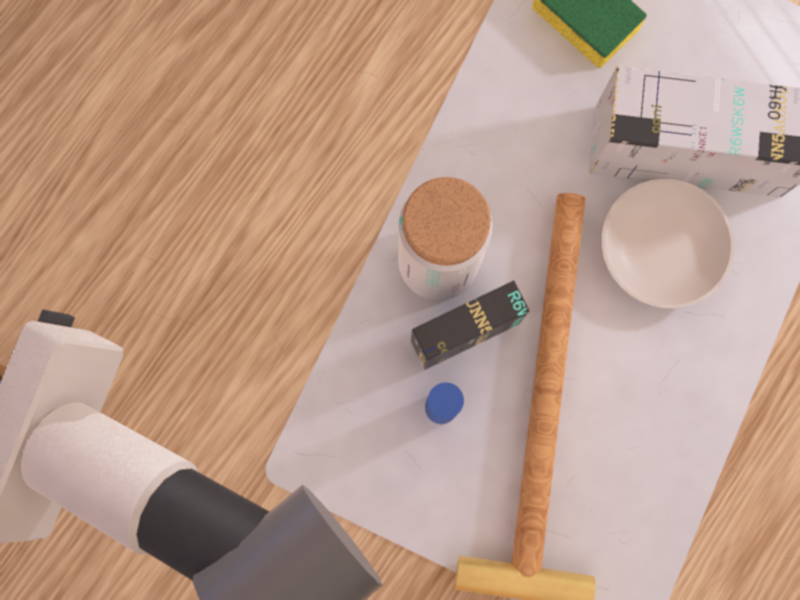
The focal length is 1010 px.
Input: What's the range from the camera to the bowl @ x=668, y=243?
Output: 34.5 inches
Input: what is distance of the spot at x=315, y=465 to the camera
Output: 33.3 inches
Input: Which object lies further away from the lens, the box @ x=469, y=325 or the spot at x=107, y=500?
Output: the box @ x=469, y=325
